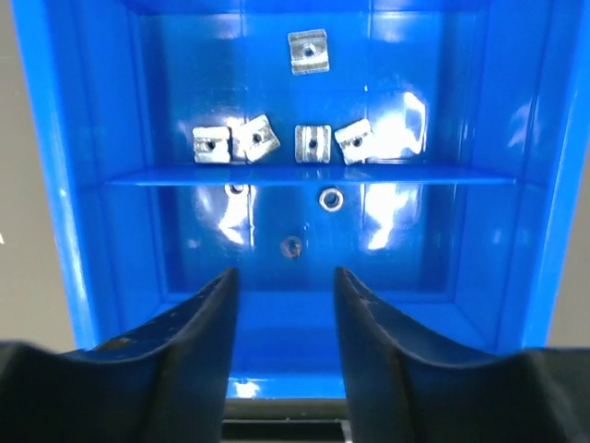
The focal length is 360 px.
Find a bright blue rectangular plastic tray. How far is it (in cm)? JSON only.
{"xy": [470, 88], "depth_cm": 19.4}
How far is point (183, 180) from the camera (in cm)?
16.1
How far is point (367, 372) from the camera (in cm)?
8.5
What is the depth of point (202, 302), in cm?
10.2
